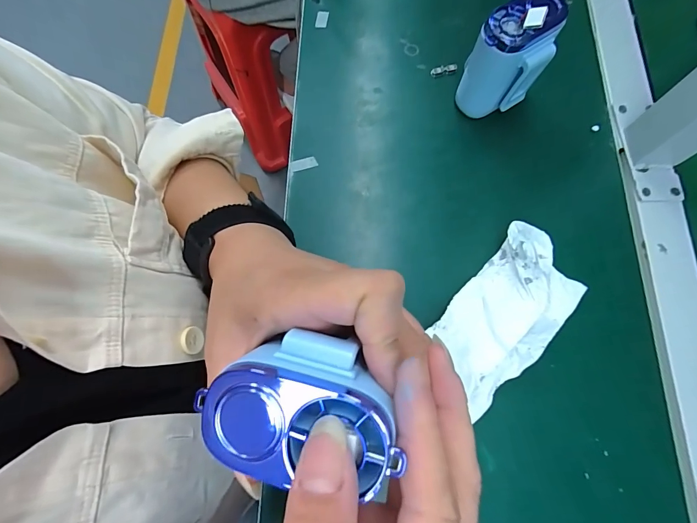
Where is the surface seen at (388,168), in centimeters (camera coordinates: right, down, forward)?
(3.6, -8.3, 31.8)

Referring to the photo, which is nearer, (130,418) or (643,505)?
(130,418)

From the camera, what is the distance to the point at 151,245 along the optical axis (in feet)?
0.630

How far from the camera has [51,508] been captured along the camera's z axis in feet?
0.455

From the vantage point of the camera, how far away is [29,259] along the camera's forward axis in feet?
0.490

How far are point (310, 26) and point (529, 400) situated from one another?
1.307 ft

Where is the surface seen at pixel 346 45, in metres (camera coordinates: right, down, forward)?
(-0.002, -0.219, 0.361)

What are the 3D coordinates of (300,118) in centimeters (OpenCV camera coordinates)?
(-4.5, -13.4, 33.4)

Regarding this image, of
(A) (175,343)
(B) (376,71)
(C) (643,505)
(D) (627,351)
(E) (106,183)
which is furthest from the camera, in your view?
(B) (376,71)

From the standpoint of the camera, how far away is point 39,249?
15.1 cm

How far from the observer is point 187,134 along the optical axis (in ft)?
0.887

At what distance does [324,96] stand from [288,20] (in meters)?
0.428

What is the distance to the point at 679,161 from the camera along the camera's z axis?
303mm

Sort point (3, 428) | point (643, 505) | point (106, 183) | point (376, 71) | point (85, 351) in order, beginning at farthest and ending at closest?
point (376, 71) → point (643, 505) → point (106, 183) → point (85, 351) → point (3, 428)

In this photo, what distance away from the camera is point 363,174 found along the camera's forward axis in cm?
31.8

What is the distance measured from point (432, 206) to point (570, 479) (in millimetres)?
227

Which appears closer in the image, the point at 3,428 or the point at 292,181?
the point at 3,428

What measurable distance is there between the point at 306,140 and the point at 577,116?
0.252 meters

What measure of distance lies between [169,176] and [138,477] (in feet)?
0.622

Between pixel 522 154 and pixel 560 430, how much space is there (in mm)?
230

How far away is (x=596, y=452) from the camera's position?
25.8cm

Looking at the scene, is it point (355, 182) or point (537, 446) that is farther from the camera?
point (355, 182)

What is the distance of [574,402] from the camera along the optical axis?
0.268m
